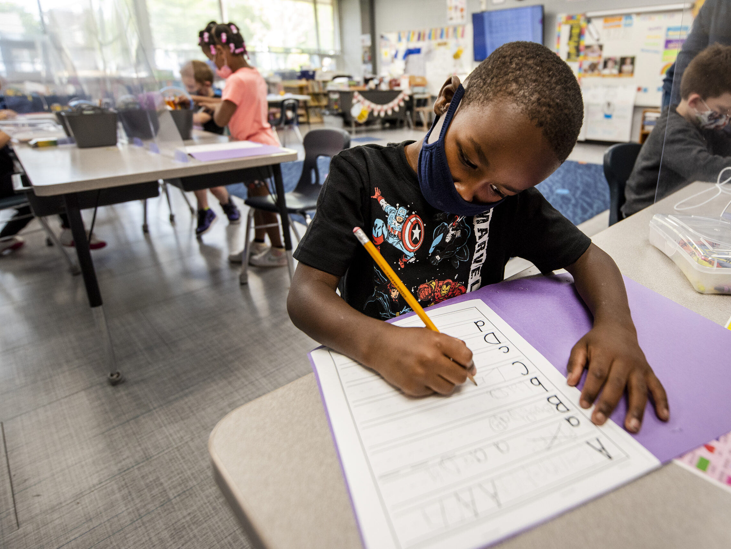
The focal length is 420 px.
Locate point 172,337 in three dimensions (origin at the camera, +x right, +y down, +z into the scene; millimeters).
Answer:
(-828, 267, 1775)

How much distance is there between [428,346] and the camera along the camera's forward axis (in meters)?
0.42

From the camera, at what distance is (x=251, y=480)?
326 mm

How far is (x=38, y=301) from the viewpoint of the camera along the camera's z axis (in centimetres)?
208

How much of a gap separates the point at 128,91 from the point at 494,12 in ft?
22.7

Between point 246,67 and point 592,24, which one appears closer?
point 246,67

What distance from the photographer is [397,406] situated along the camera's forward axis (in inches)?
15.7

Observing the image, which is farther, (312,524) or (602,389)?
(602,389)

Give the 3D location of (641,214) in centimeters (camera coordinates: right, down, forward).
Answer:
(66, -14, 102)

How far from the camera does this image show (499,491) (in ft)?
1.04

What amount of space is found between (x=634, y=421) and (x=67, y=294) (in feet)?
8.27

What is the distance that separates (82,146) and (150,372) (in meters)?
1.32

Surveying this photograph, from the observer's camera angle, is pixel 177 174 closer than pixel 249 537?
No

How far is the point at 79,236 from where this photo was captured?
4.40 ft

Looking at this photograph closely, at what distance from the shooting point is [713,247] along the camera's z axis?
73cm

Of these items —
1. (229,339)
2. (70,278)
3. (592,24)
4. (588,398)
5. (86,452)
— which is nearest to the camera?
(588,398)

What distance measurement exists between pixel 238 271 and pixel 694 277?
2150 millimetres

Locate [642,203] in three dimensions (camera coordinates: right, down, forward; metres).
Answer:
(0.88, -0.23, 1.36)

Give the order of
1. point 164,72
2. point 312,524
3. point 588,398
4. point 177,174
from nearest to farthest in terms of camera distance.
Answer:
point 312,524 < point 588,398 < point 177,174 < point 164,72

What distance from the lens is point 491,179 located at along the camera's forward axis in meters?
0.57

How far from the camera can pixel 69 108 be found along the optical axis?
2360 mm

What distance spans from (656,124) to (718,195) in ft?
1.42

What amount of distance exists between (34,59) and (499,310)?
19.8 ft
